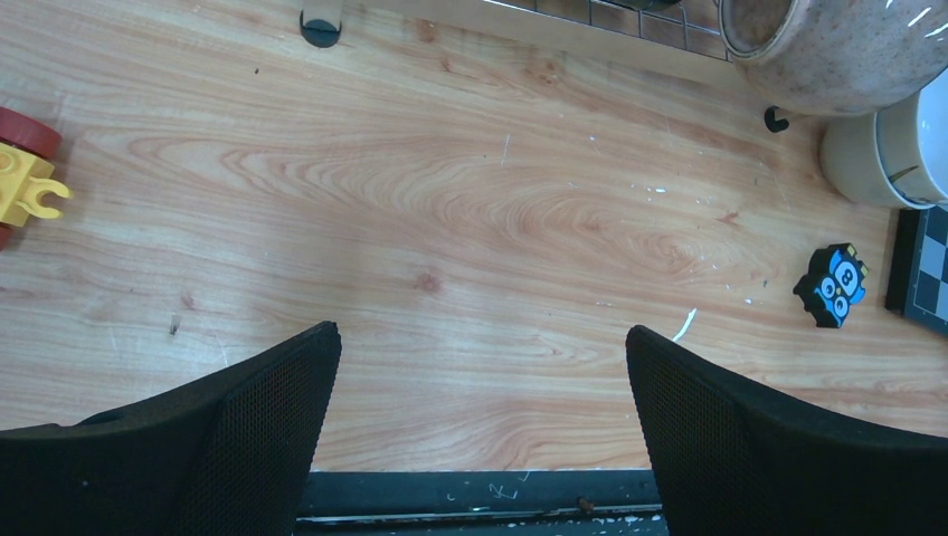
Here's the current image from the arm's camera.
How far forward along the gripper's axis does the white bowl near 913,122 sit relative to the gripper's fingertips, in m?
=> 0.239 m.
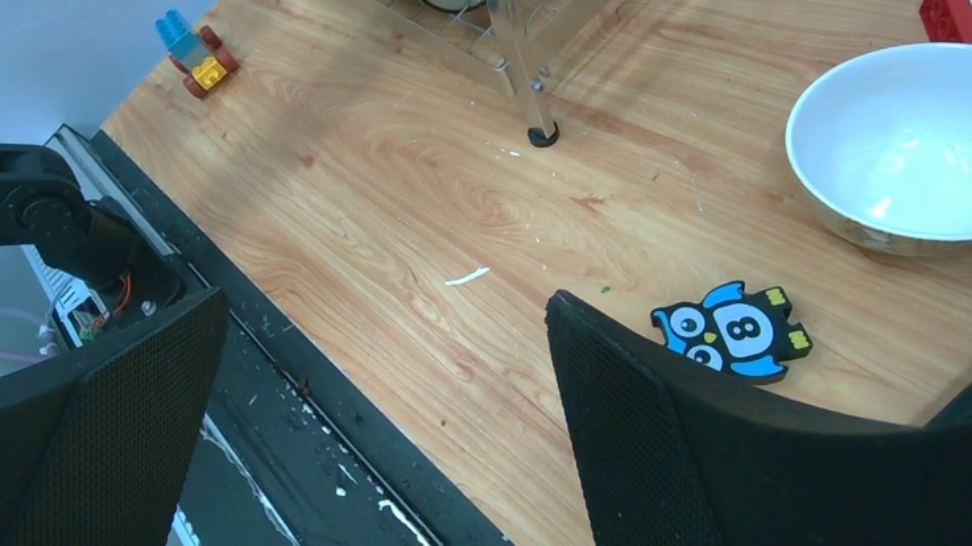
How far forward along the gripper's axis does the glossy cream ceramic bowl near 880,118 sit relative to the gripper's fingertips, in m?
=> 0.169 m.
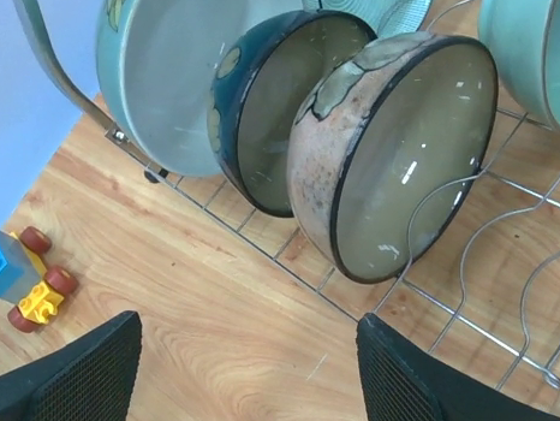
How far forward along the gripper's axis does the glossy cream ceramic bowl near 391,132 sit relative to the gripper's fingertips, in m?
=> 0.157 m.
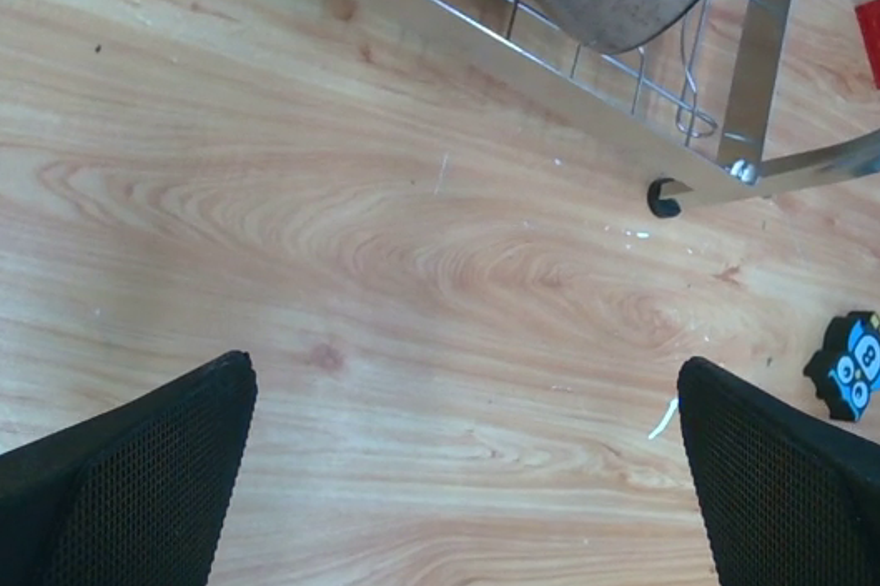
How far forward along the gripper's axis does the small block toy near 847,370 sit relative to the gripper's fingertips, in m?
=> 0.181 m.
